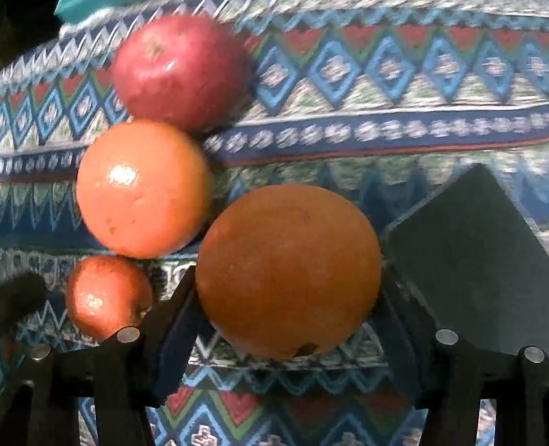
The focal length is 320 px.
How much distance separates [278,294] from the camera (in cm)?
7.9

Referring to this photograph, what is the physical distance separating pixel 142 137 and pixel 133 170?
0.048 feet

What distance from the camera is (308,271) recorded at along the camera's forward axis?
7.8 centimetres

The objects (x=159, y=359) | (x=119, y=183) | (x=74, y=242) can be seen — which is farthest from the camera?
(x=74, y=242)

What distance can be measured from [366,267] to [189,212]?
0.262 feet

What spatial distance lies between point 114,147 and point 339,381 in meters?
0.148

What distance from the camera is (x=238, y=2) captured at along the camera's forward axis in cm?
17.0

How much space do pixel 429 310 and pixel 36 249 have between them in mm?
246

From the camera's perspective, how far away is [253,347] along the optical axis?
0.297ft

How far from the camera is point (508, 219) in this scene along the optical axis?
13.1 centimetres

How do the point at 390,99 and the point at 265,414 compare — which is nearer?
the point at 265,414

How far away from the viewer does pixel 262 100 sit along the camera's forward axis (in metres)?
0.177

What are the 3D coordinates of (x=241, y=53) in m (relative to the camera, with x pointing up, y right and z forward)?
(0.086, -0.017, 0.146)

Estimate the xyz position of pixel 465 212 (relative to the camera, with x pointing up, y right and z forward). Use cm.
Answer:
(0.3, 9.5, 13.9)

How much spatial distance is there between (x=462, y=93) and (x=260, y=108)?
0.123 metres

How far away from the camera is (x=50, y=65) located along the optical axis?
19.7 cm

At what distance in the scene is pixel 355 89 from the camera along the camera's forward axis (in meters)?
0.168

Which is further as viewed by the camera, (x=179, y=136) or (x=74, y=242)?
(x=74, y=242)

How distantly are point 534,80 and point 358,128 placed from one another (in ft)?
0.427

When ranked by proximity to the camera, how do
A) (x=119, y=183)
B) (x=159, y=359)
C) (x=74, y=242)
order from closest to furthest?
(x=159, y=359), (x=119, y=183), (x=74, y=242)

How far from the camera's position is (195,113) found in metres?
0.143

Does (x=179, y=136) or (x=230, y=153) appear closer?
(x=179, y=136)

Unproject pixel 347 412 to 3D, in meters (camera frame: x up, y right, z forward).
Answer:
(-0.093, 0.034, 0.133)
